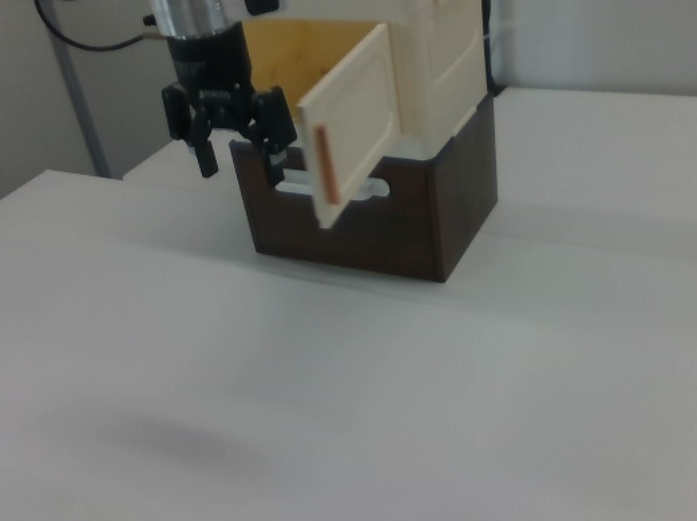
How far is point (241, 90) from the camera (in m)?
0.808
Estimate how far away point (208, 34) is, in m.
0.776
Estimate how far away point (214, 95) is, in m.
0.826
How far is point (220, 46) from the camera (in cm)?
77.8
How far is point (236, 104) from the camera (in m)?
0.818
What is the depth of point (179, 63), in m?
0.792
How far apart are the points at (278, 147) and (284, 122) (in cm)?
2.7
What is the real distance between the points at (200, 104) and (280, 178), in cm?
11.0
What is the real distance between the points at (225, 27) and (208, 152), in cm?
15.8
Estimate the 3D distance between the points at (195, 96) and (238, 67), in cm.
6.9
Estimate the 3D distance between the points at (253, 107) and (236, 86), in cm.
3.2
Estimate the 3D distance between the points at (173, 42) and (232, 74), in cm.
6.8
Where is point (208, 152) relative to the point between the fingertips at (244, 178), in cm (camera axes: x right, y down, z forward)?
-4.1, -2.9, 1.0
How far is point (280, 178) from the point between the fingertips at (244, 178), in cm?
5.5
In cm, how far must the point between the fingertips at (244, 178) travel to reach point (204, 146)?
5.7
